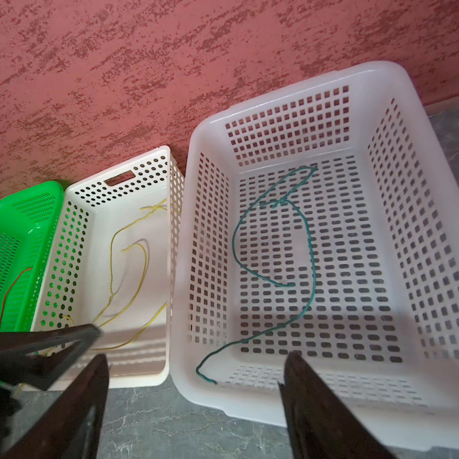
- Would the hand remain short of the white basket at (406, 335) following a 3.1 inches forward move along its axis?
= yes
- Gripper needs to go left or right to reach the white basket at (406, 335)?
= right
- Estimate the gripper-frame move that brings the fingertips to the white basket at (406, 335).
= right by 8.7 inches; down by 5.0 inches; forward by 5.1 inches
